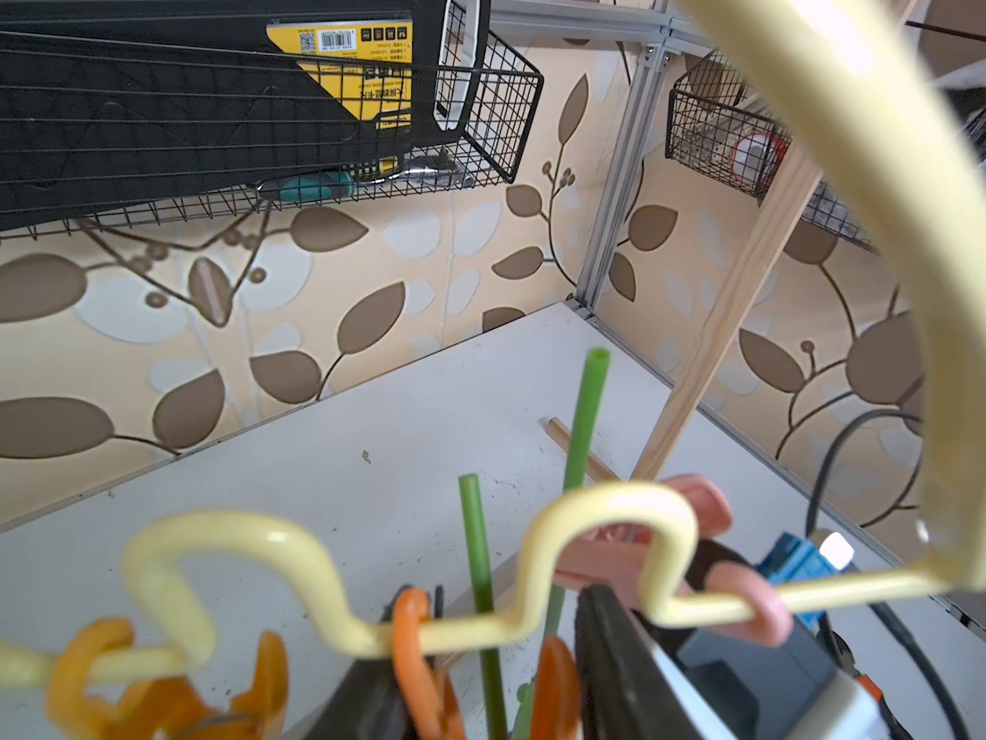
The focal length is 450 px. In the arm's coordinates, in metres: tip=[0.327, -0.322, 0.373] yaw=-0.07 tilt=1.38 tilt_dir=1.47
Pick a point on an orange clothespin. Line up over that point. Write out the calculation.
Orange clothespin: at (424, 686)
Spot straight below the gripper: (507, 607)
Gap right in the image ≈ -0.015 m
Gap up in the image ≈ -0.019 m
Image right, in the arm's axes = (cos(yaw), sin(yaw)) = (cos(-0.07), sin(-0.07)) = (0.998, -0.070)
Image up, in the arm's axes = (-sin(yaw), cos(yaw)) = (0.070, 0.998)
Move = gap right · image right + gap up · image up = -0.015 · (0.998, -0.070) + (-0.019) · (0.070, 0.998) = (-0.016, -0.018) m
New position = tip + move = (0.327, -0.322) + (-0.016, -0.018) = (0.311, -0.340) m
Distance to move = √((-0.016)² + (-0.018)²) = 0.024 m
Lined up before the move (within 0.02 m)? 0.024 ≥ 0.02, so no
